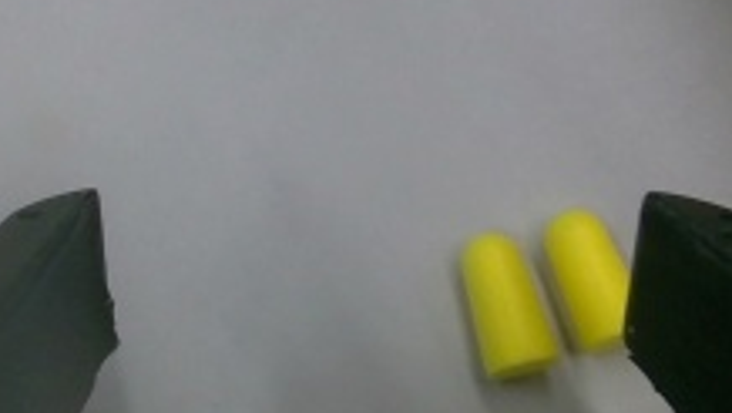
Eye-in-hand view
**What depth does the camera see pixel (x=72, y=213) at? Roughly is fine.**
9 centimeters.

**Between pixel (x=676, y=68) and pixel (x=48, y=213), which is nearer the lens?**
Pixel (x=48, y=213).

**Report the depth value at pixel (x=562, y=25). Roughly is fine.**
16 centimeters.

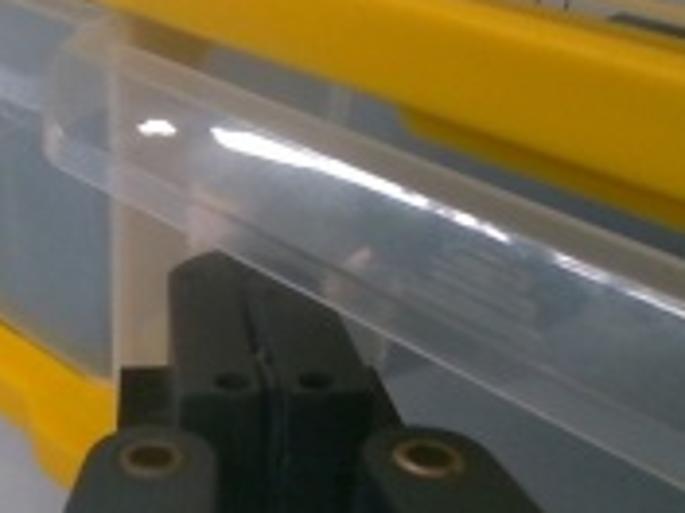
**What depth does the camera see pixel (x=266, y=33) at? Roughly is fine.**
10 centimeters.

**Between pixel (x=33, y=328) and pixel (x=562, y=40), which is nearer the lens?**
Pixel (x=562, y=40).

**Report the depth value at pixel (x=247, y=48). Roughly is fine.**
10 centimeters.

